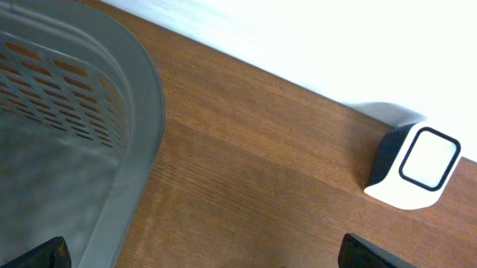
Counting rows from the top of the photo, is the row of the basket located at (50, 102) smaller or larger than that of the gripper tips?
smaller
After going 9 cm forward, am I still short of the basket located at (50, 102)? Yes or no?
yes
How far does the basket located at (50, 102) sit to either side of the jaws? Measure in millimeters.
165 left
